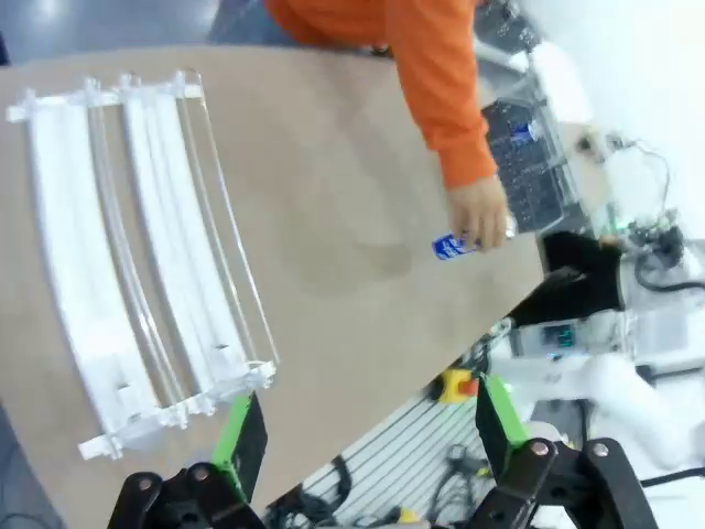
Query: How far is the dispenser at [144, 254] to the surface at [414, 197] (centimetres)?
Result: Somewhere around 47.5 cm.
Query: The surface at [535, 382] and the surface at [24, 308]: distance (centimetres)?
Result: Around 100.5 cm, point to point.
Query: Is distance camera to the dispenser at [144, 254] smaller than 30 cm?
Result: No
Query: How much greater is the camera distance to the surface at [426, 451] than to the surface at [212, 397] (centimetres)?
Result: The gap is 43.5 cm.
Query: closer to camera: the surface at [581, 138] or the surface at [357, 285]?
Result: I'd say the surface at [357, 285].
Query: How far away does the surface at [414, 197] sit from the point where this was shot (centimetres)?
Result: 70.7 cm.
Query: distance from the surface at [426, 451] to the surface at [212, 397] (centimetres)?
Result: Looks like 60.6 cm.
